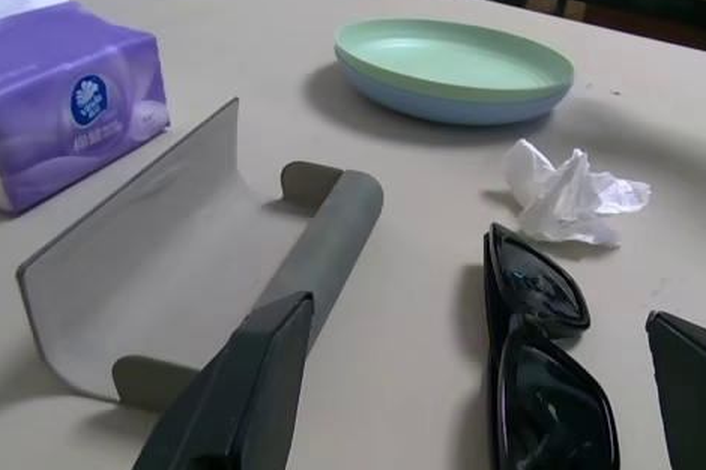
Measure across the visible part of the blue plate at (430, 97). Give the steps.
True size ~ 14.7 cm
Opposite edges: (355, 88), (549, 111)
Apparent size = sqrt((549 - 355)**2 + (111 - 88)**2) = 195 px
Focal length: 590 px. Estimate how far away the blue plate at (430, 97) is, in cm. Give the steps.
Distance from the camera = focal length * true size / apparent size = 590 * 14.7 / 195 = 44.5 cm
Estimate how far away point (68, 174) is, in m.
0.310
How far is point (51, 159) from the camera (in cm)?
29.6
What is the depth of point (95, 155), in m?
0.324
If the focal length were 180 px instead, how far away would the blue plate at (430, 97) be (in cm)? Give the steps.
Distance from the camera = focal length * true size / apparent size = 180 * 14.7 / 195 = 13.6 cm
